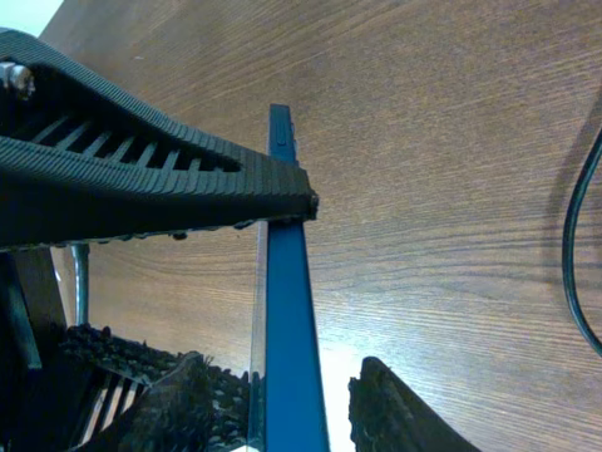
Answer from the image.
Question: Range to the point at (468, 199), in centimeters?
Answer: 23.1 cm

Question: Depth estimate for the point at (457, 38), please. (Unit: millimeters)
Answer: 226 mm

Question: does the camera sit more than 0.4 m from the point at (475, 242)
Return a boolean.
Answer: false

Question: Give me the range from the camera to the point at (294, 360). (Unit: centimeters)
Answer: 6.3 cm

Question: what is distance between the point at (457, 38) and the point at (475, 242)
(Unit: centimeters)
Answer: 11.3 cm

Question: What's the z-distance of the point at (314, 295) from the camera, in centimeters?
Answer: 32.6 cm

